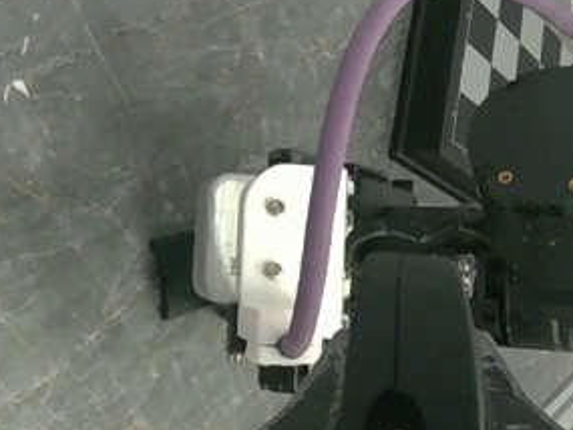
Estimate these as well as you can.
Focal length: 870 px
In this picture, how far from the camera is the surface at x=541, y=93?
Around 0.270 metres.
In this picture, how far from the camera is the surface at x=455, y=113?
Around 0.560 metres.
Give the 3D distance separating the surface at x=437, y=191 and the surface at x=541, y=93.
Around 0.342 metres.
